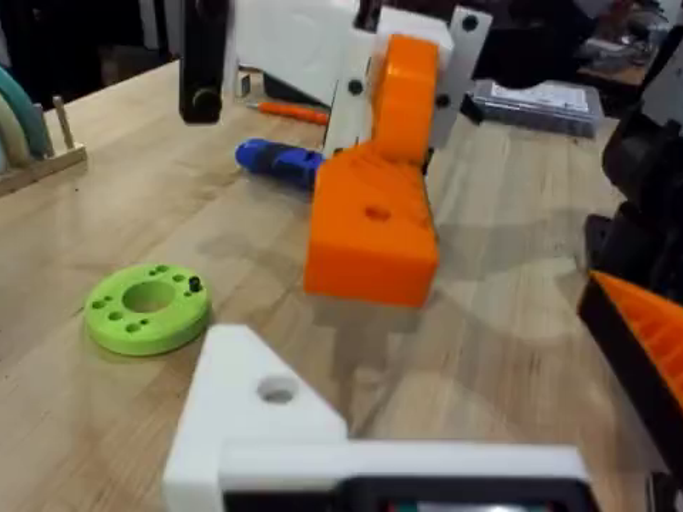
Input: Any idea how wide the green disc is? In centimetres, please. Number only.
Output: 8.8
